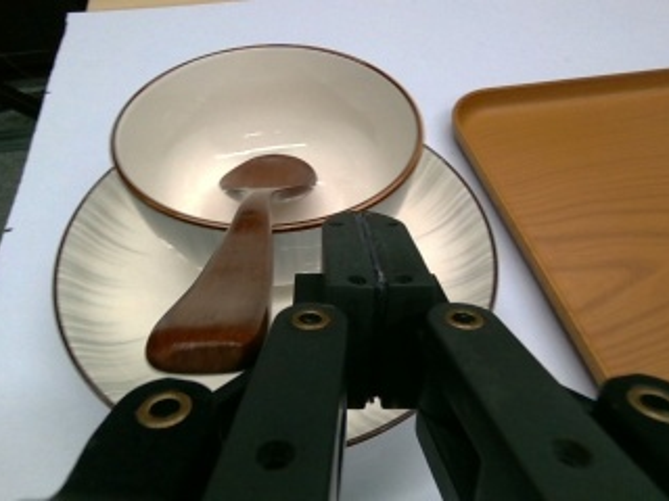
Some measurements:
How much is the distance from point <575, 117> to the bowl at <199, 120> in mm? ~233 mm
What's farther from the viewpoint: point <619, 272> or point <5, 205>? Point <5, 205>
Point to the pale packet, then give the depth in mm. No pale packet in view, so I can't say.
